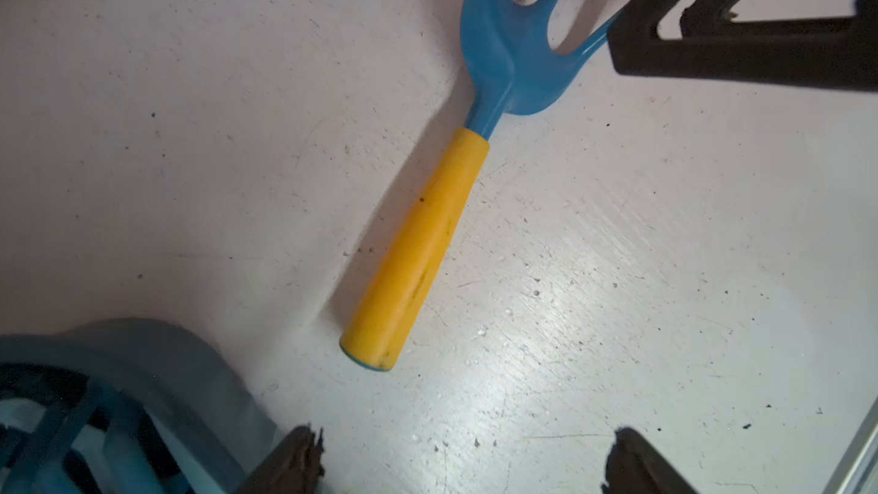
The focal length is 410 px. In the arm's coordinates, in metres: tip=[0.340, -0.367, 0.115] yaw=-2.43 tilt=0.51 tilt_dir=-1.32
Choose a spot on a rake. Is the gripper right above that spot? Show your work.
Rake: at (418, 248)
Going straight down, the gripper lands at: (409, 335)
Offset right in the image ≈ 0.002 m
Offset up in the image ≈ 0.039 m
Image right, in the arm's axes = (cos(yaw), sin(yaw)) = (cos(-2.43), sin(-2.43)) = (-0.757, -0.653)
Image up, in the arm's axes = (-sin(yaw), cos(yaw)) = (0.653, -0.757)
Move = offset right * image right + offset up * image up = 0.002 * (-0.757, -0.653) + 0.039 * (0.653, -0.757) = (0.024, -0.031) m
Goal = tip + move = (0.340, -0.367) + (0.024, -0.031) = (0.364, -0.398) m
Length of the move = sqrt(0.024^2 + (-0.031)^2) = 0.039 m
Lined up (within 0.02 m)? 0.039 >= 0.02, so no
